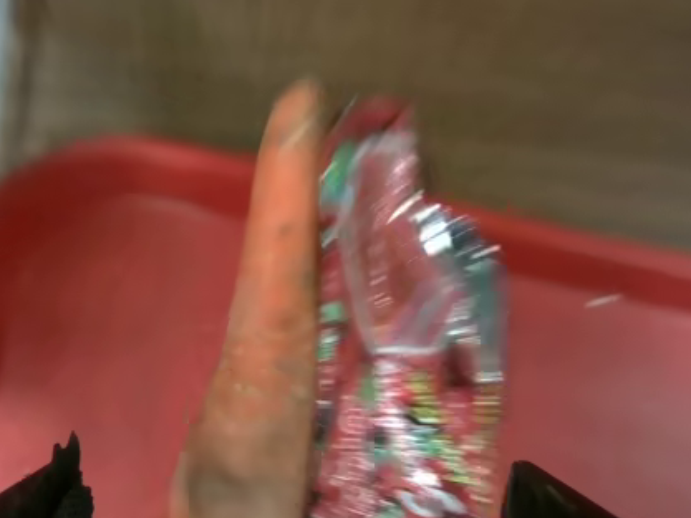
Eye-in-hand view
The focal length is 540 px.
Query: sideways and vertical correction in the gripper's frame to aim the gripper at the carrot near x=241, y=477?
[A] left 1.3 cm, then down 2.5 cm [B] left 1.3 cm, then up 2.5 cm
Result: A
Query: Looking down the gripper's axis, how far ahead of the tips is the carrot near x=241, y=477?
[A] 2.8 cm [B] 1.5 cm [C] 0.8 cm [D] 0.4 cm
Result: A
